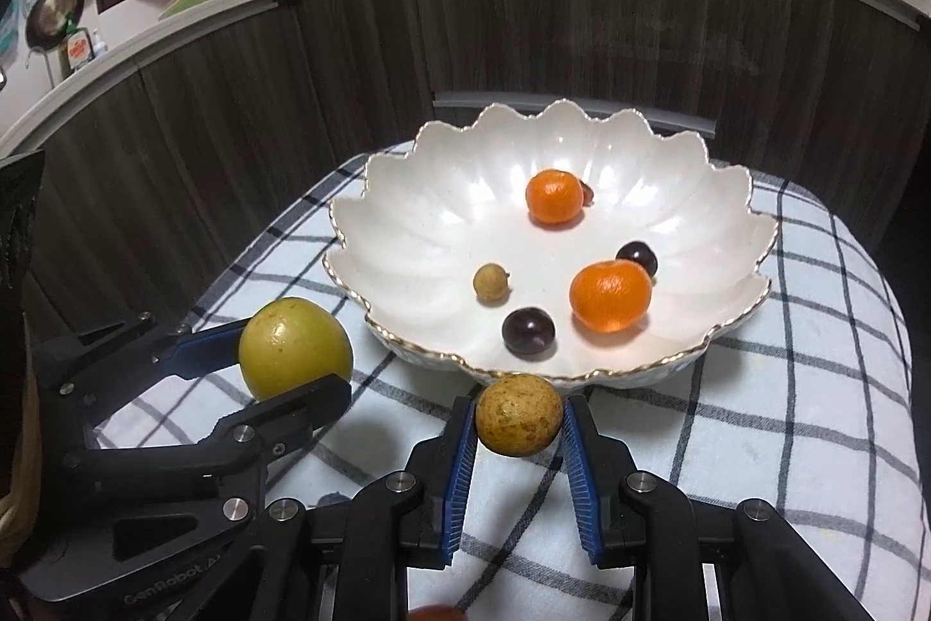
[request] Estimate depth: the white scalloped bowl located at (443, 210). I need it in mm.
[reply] ~316 mm
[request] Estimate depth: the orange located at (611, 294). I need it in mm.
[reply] ~205 mm
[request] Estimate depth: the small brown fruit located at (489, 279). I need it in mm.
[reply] ~241 mm
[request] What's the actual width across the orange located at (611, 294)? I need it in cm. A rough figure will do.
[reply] ~4 cm
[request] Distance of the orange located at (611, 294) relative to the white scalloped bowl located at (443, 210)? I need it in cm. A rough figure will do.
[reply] ~17 cm
